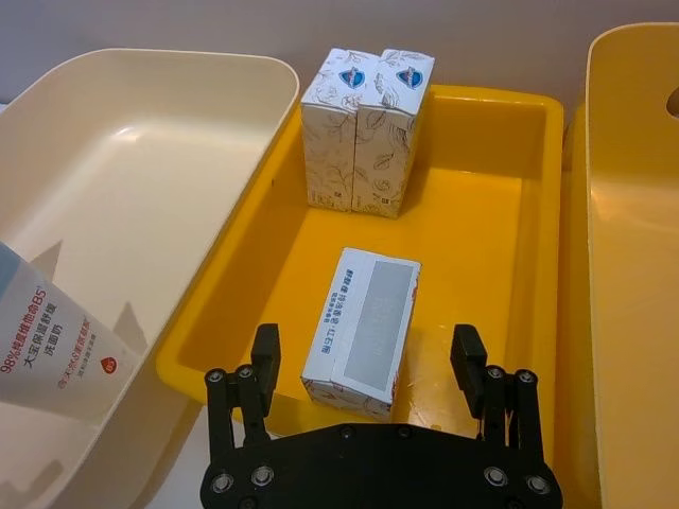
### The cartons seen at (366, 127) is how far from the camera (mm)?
Approximately 252 millimeters.

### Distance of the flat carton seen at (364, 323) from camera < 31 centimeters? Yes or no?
Yes.

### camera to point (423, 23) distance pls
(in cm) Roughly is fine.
It's about 27 centimeters away.

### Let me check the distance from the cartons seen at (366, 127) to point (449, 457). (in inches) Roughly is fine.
8 inches or so.

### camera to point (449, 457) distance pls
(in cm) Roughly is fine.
Approximately 11 centimeters.

